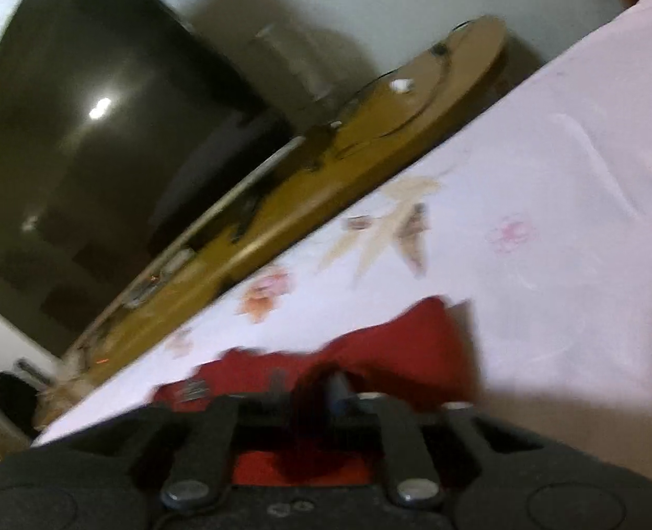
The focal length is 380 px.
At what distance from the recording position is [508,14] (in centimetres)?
74.6

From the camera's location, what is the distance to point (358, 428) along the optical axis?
3.46 inches

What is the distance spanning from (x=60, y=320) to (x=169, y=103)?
0.791 metres

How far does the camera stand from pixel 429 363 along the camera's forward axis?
0.505 feet

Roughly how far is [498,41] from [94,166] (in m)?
0.870

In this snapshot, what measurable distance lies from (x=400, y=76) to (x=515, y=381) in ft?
2.590

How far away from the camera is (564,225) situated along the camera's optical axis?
0.170 meters

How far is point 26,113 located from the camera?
622mm

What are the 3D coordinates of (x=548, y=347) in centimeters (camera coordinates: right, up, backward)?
(9.2, -3.3, -13.8)

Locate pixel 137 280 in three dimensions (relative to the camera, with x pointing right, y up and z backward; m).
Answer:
(-0.485, -0.037, -0.921)

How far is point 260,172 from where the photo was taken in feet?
2.528

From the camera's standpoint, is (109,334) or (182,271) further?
(109,334)

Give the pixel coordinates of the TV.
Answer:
(105, 167)

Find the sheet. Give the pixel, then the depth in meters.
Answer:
(575, 224), 0.166 meters

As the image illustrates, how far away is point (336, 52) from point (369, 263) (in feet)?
2.514

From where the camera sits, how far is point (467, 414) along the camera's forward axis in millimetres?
84

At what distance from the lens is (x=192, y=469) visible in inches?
2.32

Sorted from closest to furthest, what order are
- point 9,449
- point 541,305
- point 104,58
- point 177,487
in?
point 177,487, point 541,305, point 104,58, point 9,449

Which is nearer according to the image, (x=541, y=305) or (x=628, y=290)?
(x=628, y=290)
